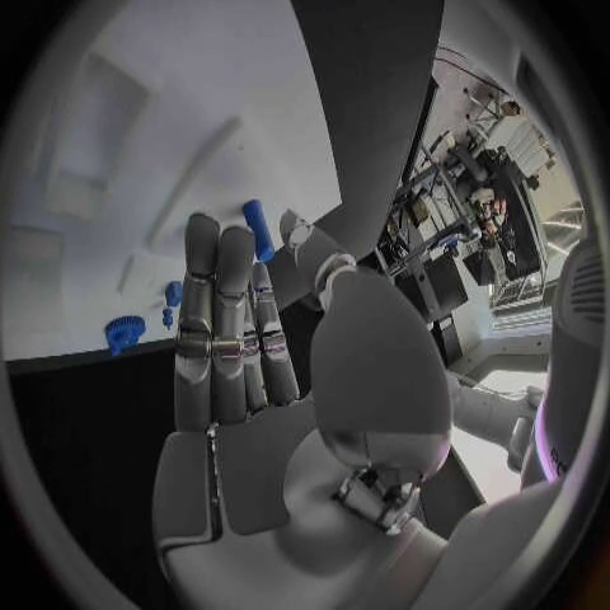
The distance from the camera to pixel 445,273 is 0.89 m.
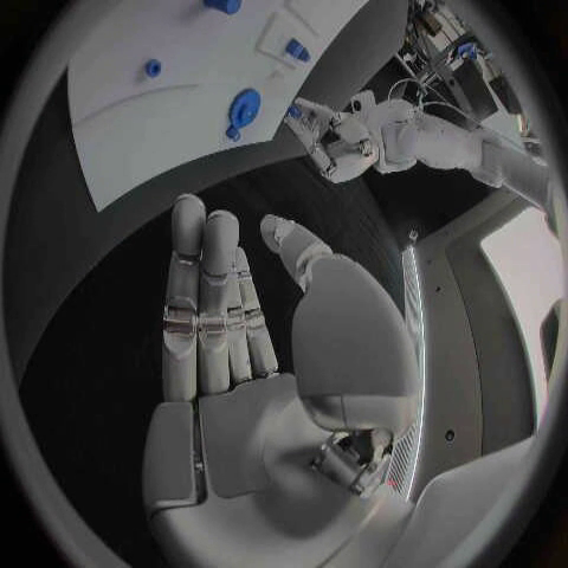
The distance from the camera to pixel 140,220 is 0.21 m.
